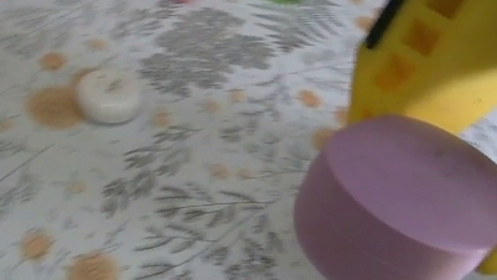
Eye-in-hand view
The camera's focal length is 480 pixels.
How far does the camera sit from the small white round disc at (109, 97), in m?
Somewhere near 0.350 m.

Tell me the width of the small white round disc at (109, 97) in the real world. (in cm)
Maybe 4.8 cm.

